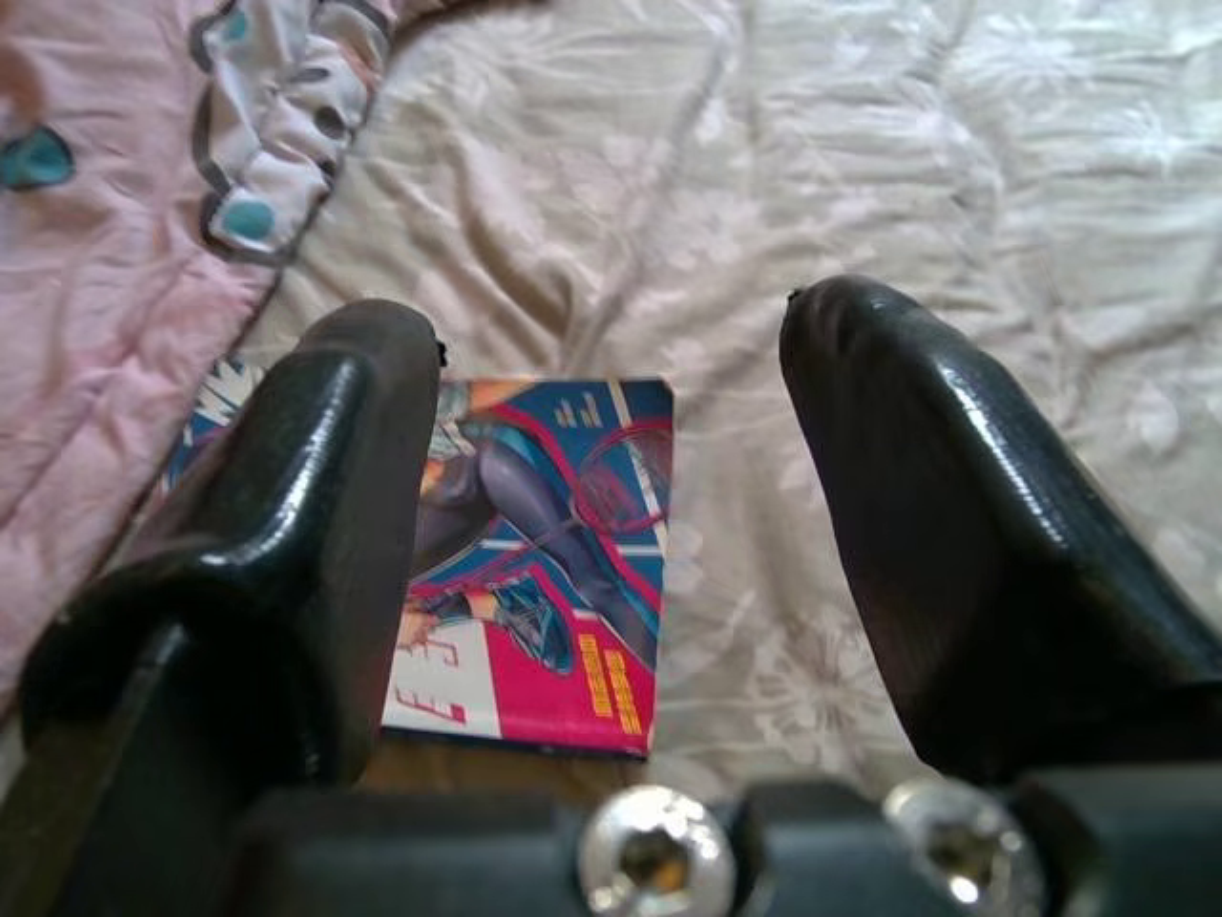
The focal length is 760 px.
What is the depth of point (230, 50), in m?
0.435
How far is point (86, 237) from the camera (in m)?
0.377
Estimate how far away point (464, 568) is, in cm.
29.0
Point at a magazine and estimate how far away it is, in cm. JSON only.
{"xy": [537, 554], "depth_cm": 29.2}
